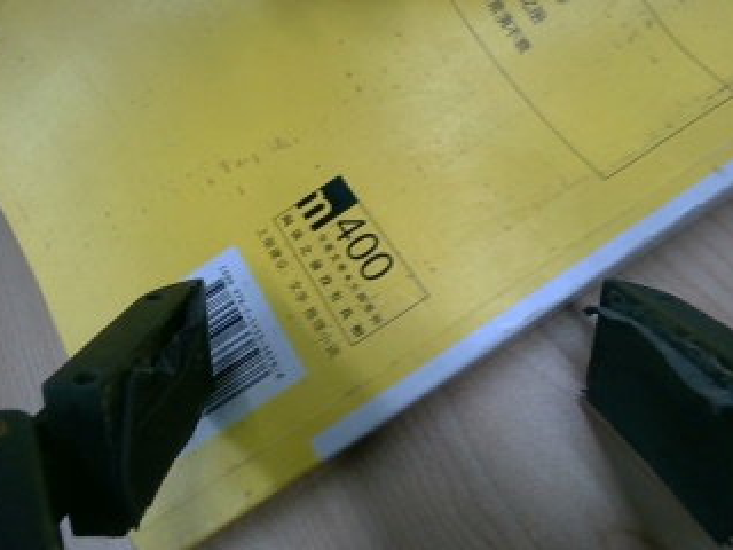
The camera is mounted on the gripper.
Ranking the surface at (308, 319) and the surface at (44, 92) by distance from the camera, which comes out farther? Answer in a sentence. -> Measured from the camera, the farther of the surface at (308, 319) and the surface at (44, 92) is the surface at (44, 92).
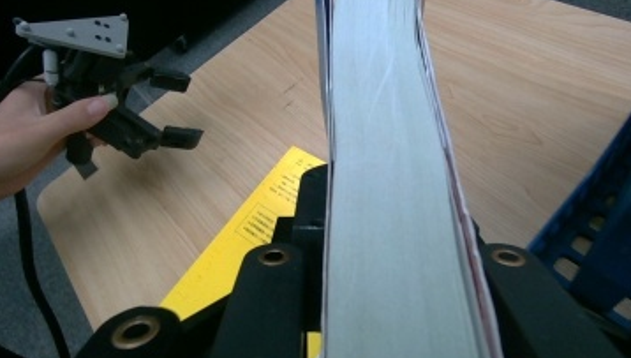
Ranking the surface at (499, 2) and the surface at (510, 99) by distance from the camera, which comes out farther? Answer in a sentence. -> Measured from the camera, the farther of the surface at (499, 2) and the surface at (510, 99) is the surface at (499, 2).
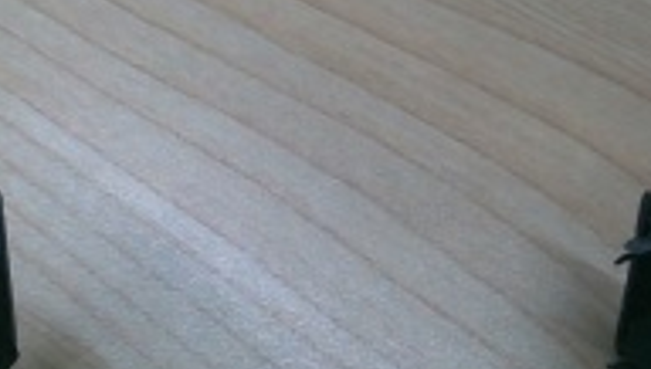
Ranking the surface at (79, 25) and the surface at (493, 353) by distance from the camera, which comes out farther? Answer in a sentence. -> Measured from the camera, the farther of the surface at (79, 25) and the surface at (493, 353) is the surface at (79, 25).
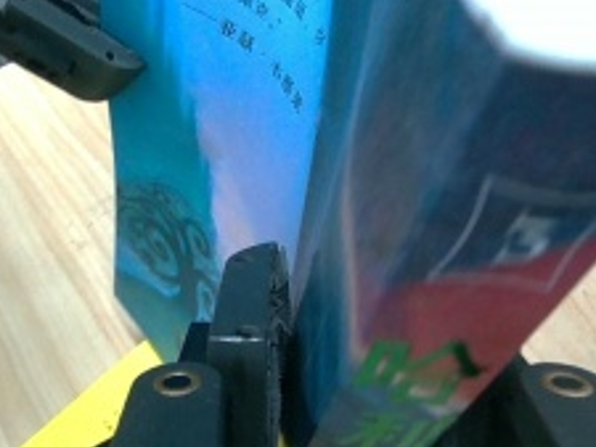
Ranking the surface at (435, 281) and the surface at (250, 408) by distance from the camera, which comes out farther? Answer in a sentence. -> Measured from the camera, the farther of the surface at (435, 281) and the surface at (250, 408) is the surface at (250, 408).
